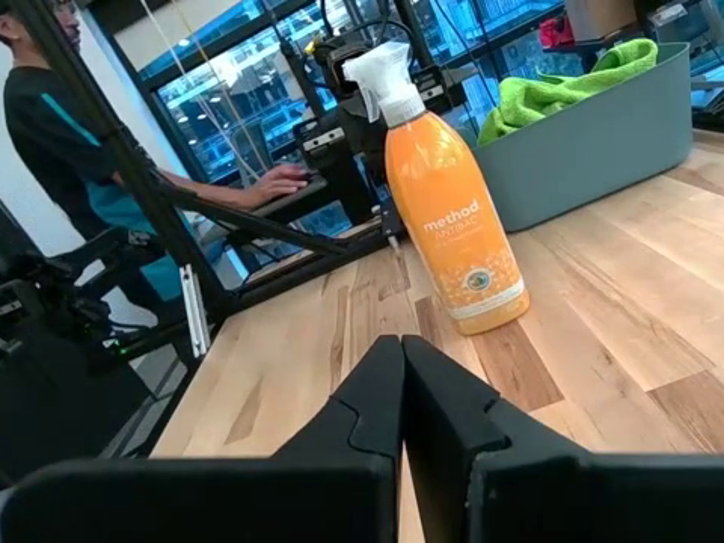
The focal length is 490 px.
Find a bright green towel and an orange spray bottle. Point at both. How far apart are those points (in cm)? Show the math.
Bright green towel: at (533, 98), depth ≈ 56.5 cm
Orange spray bottle: at (438, 189), depth ≈ 39.2 cm
Offset across the image ≈ 19.3 cm
Depth offset = 56.5 - 39.2 = 17.3 cm
Distance = √(offset across the image² + depth offset²) = √(19.3² + 17.3²) = 25.9 cm
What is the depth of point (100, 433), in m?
2.585
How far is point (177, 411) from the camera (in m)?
0.587
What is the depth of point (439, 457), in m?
0.073
